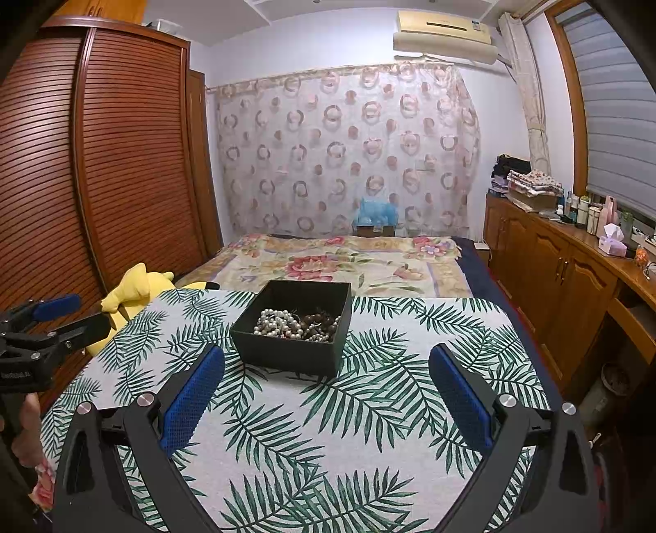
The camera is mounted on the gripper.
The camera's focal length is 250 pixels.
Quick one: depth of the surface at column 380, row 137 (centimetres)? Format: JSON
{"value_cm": 180.8}
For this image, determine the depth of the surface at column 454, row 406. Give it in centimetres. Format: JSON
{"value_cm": 7.9}
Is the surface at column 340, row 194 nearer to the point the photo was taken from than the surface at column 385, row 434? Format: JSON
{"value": false}
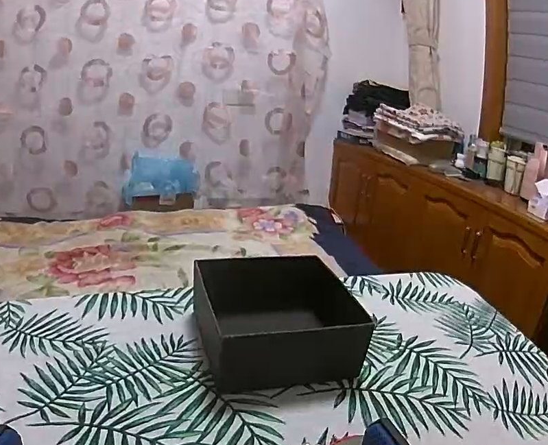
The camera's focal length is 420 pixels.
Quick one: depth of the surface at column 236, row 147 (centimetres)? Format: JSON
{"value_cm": 224.4}
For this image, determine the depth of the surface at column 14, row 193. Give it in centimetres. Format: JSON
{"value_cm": 188.6}
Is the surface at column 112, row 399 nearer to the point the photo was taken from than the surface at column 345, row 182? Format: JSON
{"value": true}
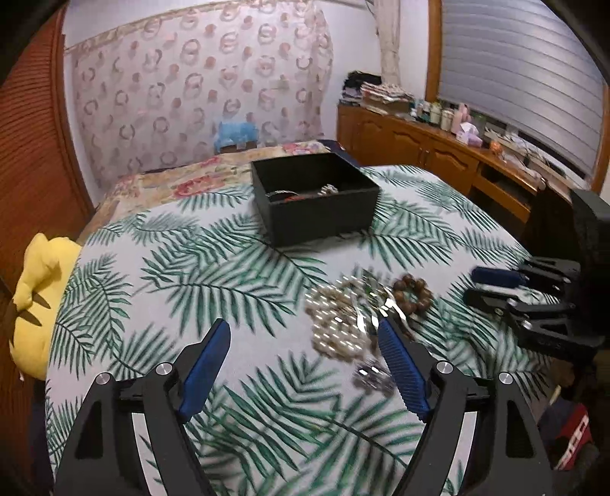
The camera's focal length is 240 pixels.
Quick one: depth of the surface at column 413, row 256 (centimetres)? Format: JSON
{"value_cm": 24.9}
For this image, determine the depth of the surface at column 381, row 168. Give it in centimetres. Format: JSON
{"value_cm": 43.3}
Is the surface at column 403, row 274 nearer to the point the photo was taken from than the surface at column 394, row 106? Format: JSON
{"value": true}
